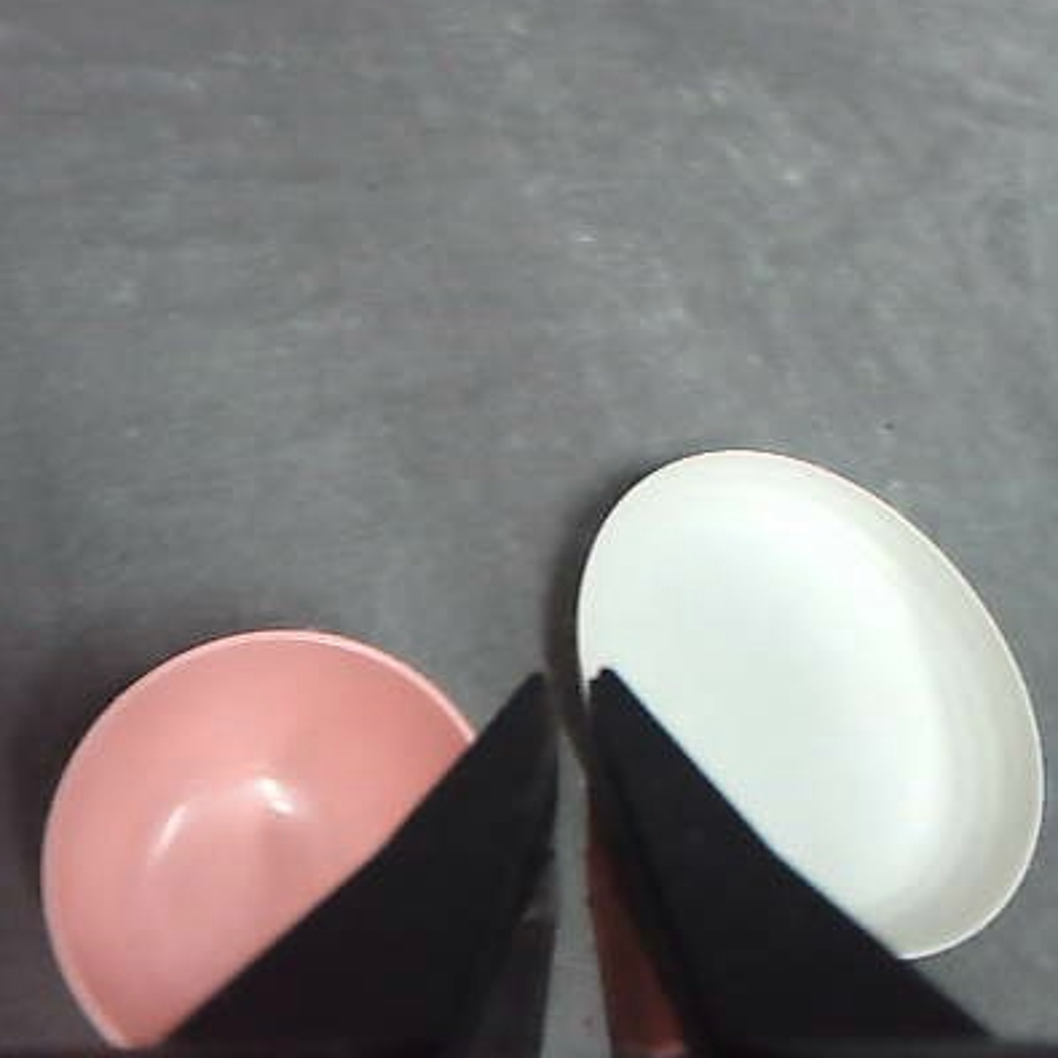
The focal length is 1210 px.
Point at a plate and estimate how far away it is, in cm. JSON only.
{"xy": [807, 644], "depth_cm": 49.7}
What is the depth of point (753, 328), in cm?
60.6
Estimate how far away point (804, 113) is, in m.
0.74
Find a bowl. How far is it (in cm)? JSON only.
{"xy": [247, 775], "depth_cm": 36.8}
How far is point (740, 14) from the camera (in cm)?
78.3
